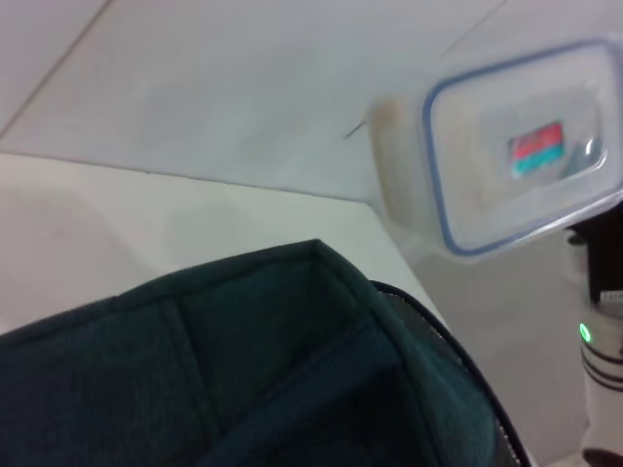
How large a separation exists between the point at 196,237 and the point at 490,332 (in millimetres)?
1071

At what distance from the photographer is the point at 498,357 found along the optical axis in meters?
1.425

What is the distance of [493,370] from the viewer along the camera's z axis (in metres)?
1.432

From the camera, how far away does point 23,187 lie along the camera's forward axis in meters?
0.418

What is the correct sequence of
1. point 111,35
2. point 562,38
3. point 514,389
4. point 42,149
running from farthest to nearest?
point 514,389 > point 562,38 > point 42,149 > point 111,35

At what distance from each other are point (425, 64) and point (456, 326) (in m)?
0.981

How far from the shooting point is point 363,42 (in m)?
0.517

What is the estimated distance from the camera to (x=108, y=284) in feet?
1.398

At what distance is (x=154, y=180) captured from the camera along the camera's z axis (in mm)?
541

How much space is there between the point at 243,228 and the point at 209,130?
0.404 feet

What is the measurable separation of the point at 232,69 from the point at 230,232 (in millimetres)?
179

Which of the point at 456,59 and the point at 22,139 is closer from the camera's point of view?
the point at 22,139

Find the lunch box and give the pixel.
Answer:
(521, 147)

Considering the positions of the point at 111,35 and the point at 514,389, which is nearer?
the point at 111,35

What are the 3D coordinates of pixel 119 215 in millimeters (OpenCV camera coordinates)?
(-149, -16, 478)

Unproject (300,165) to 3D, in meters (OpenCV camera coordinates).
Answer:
(-0.006, -0.081, 0.687)

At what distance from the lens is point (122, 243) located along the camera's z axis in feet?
1.514

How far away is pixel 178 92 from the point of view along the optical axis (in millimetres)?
455
